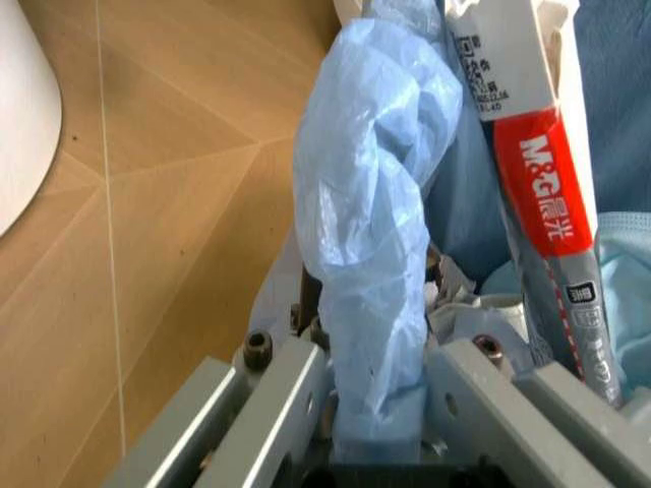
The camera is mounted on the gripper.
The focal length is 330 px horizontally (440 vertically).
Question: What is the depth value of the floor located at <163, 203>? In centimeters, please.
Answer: Around 41.4 centimeters

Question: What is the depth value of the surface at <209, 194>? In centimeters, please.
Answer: Around 42.7 centimeters

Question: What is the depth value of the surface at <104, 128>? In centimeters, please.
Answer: Around 43.6 centimeters

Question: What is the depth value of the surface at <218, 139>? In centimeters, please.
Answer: Around 45.8 centimeters

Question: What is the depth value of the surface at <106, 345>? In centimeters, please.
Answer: Around 35.0 centimeters

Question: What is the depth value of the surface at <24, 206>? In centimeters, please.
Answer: Around 37.8 centimeters

